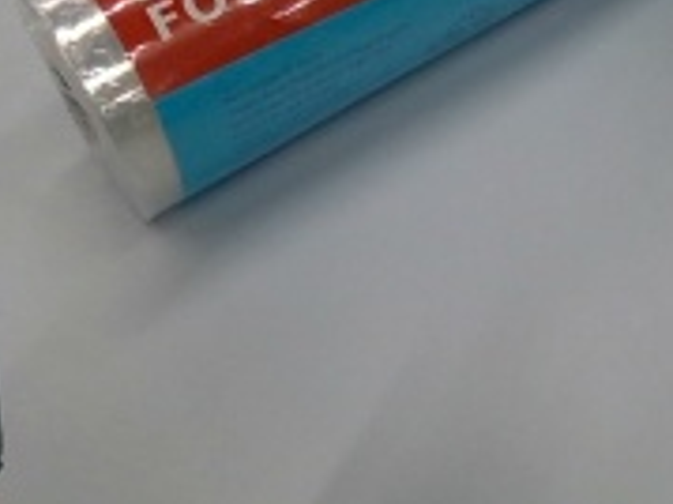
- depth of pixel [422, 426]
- About 0.165 m from the camera.
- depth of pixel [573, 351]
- About 0.172 m from the camera.
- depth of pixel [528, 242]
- About 0.190 m from the camera.
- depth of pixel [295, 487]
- About 0.161 m from the camera.
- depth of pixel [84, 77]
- About 0.173 m from the camera.
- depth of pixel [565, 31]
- About 0.234 m from the camera.
